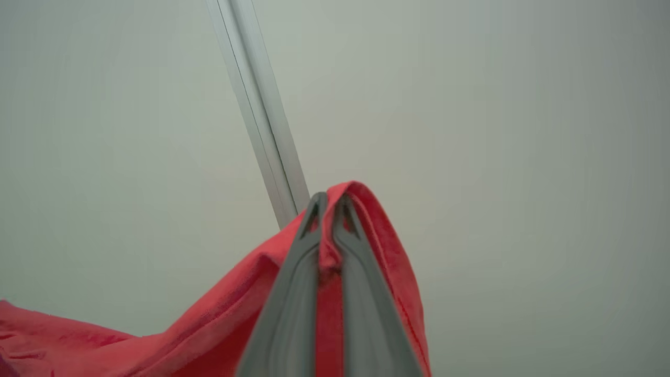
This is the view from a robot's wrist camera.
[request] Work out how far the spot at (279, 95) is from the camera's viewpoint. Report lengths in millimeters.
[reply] around 395 millimeters
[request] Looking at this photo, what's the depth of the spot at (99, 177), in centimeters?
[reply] around 47.1 centimeters
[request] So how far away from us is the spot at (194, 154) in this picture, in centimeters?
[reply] around 43.1 centimeters
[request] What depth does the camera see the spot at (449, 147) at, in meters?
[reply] around 0.364 meters
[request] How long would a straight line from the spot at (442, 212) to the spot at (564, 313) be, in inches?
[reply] around 10.5 inches
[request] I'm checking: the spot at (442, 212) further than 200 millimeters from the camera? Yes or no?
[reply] yes
